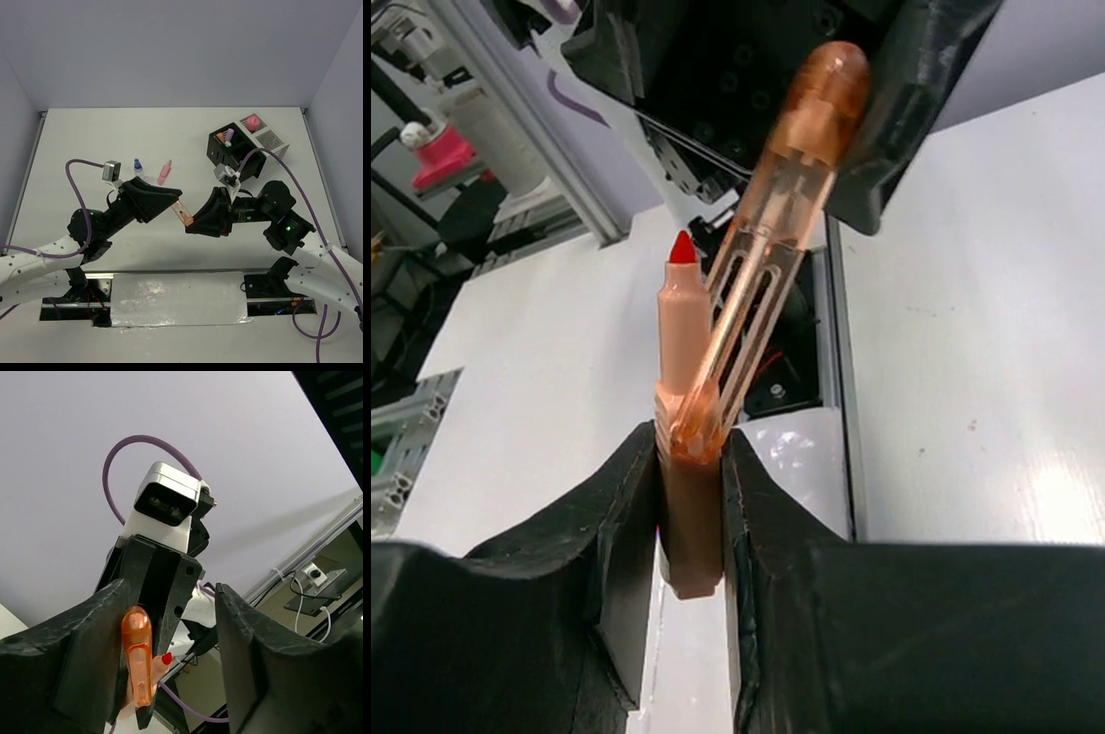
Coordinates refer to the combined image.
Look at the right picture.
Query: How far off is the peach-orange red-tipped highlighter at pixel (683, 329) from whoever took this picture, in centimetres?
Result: 11.5 cm
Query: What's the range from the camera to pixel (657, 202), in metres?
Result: 0.821 m
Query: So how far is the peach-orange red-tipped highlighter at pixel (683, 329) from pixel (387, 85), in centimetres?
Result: 139.6 cm
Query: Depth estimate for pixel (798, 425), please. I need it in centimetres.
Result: 50.0 cm
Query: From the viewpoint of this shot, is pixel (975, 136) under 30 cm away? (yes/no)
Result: no
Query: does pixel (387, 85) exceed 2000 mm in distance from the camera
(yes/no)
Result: no
